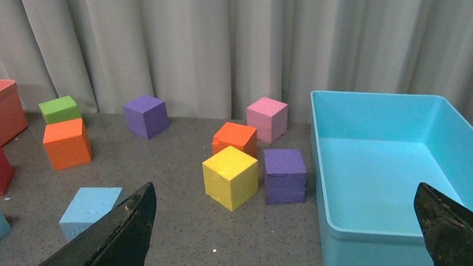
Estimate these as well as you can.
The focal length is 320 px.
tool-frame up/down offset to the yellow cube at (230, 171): Down: 22 cm.
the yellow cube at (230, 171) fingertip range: 35 cm.
